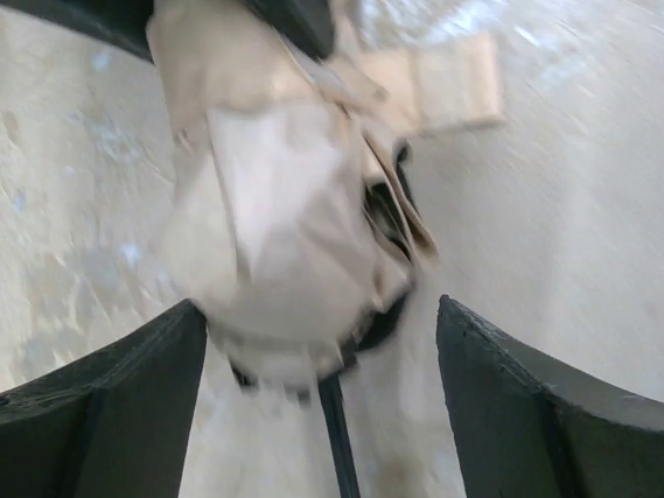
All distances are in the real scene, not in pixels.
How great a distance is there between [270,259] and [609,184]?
125mm

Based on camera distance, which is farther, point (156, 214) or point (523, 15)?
point (156, 214)

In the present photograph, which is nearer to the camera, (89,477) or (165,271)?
(89,477)

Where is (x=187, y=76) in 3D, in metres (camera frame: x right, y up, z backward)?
(-0.037, 0.044, -0.127)

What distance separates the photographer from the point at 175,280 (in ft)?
0.42

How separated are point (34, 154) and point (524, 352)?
0.20 meters

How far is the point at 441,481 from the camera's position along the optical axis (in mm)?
199

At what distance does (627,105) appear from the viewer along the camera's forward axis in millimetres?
169

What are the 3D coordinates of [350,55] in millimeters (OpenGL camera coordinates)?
(7, 69, -180)

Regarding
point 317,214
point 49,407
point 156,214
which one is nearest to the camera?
point 49,407

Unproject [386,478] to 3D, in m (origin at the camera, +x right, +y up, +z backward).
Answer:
(0.022, -0.092, -0.202)

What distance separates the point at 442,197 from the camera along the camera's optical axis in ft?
0.60

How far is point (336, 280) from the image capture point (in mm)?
129

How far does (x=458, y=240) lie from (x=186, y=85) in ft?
0.35

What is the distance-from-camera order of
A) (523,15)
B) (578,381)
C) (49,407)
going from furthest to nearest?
(523,15), (578,381), (49,407)

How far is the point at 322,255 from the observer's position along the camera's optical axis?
0.409 ft

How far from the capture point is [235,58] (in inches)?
4.90

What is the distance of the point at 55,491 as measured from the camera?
0.220 feet

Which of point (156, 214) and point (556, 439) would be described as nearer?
point (556, 439)

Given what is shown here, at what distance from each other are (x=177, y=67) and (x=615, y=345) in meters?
0.17

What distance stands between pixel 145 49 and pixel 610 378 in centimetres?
18.9

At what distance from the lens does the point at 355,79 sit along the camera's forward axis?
0.15 metres

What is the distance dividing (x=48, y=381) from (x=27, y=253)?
0.15 m
